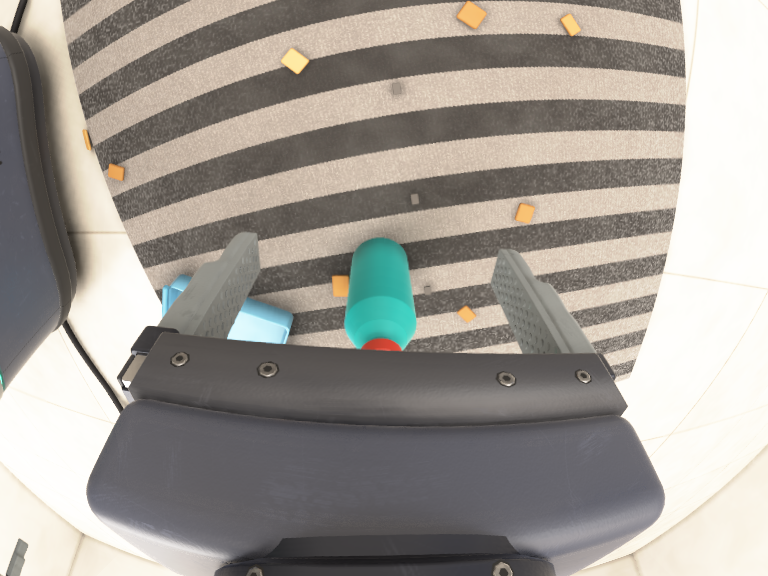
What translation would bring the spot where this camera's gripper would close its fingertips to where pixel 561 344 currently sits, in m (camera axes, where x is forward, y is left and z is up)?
(-0.059, -0.059, -0.032)

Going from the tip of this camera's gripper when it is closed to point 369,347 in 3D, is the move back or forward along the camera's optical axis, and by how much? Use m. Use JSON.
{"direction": "forward", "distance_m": 0.115}

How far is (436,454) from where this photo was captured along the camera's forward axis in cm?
5.6

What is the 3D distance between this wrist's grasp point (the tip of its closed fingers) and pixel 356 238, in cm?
25.1

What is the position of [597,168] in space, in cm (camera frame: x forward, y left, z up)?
(36.0, -25.4, 14.2)

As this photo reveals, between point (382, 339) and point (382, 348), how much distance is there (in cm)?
1.1

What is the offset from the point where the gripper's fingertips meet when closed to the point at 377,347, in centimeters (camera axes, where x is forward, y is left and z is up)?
(11.2, 0.2, -6.0)

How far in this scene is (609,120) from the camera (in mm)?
327

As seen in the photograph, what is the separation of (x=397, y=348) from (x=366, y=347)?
0.081 ft

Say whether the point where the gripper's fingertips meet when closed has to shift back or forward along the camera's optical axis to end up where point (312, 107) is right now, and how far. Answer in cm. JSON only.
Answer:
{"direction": "forward", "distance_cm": 16.4}

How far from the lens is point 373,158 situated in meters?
0.359

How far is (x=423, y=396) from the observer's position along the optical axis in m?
0.068

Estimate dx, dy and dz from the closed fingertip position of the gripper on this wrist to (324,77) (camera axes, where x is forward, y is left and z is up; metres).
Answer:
(0.148, 0.056, 0.195)

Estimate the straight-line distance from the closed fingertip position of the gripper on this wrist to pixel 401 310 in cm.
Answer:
14.8

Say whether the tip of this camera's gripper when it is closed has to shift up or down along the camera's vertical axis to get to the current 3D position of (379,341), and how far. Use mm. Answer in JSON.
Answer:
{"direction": "down", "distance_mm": 56}

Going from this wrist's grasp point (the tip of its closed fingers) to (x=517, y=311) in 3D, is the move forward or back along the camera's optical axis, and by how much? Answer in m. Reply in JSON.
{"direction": "back", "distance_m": 0.026}

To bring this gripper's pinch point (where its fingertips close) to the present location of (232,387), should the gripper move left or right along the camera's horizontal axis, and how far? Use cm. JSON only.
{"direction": "left", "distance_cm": 2.7}

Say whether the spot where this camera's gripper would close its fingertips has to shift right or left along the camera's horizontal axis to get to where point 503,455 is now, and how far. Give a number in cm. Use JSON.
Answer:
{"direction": "right", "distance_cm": 2.3}

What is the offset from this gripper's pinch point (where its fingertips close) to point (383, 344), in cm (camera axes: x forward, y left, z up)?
(11.4, -0.2, -5.8)
